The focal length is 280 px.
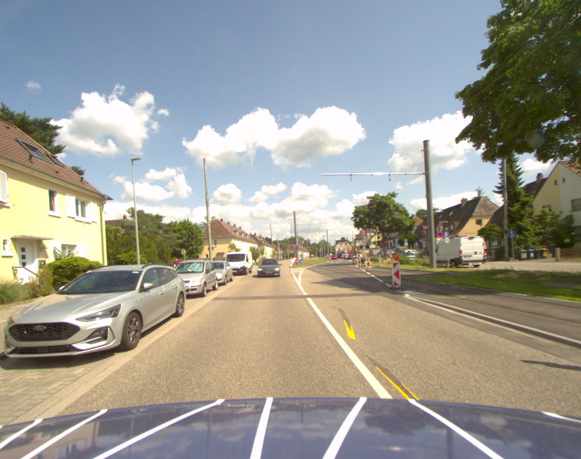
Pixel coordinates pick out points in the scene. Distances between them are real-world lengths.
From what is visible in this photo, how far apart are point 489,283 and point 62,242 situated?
22.2 m

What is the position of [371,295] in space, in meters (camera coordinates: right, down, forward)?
(3.21, 2.72, 11.24)

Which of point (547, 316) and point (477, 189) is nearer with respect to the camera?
point (547, 316)

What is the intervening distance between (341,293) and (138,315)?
9248mm

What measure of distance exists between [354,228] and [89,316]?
44804 mm

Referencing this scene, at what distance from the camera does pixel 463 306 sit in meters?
8.76

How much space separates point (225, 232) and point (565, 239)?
5062 cm

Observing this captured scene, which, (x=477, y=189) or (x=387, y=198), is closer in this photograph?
(x=387, y=198)

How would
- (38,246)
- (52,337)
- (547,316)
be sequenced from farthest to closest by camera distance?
(38,246) → (547,316) → (52,337)

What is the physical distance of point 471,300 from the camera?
9720 millimetres

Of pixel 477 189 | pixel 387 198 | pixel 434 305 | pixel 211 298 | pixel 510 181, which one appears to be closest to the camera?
pixel 434 305

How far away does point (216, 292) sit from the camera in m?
12.9

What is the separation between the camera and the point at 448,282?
15.4 metres

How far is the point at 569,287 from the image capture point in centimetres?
1164

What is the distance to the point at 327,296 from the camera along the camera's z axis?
37.6ft

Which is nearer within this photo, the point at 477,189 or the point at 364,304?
the point at 364,304

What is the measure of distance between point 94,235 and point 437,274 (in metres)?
23.2

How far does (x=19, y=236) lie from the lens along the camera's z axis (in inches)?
466

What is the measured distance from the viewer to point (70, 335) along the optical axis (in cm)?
355

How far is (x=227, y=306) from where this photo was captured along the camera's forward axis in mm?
9425

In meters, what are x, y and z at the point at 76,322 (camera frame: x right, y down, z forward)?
(-3.15, 1.36, 3.70)

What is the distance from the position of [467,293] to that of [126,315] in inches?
469

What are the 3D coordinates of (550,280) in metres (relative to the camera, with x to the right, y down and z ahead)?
(11.23, 2.30, 12.80)
